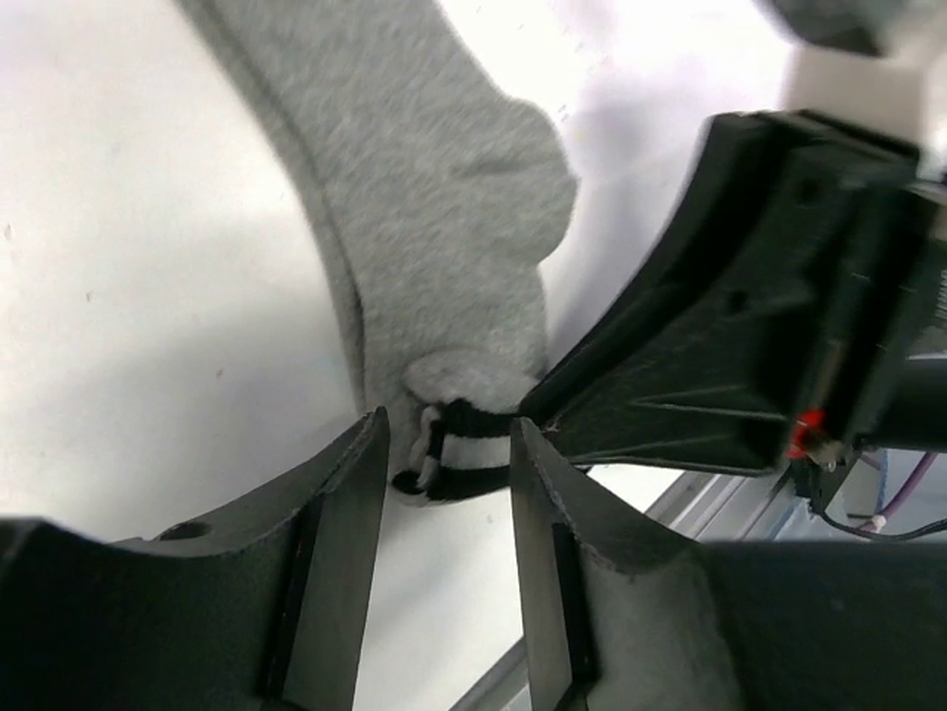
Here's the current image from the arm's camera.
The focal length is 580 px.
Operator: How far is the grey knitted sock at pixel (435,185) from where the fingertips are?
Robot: 0.089 m
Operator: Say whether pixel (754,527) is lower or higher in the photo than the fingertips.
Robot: lower
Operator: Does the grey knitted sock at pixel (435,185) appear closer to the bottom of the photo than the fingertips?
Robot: no
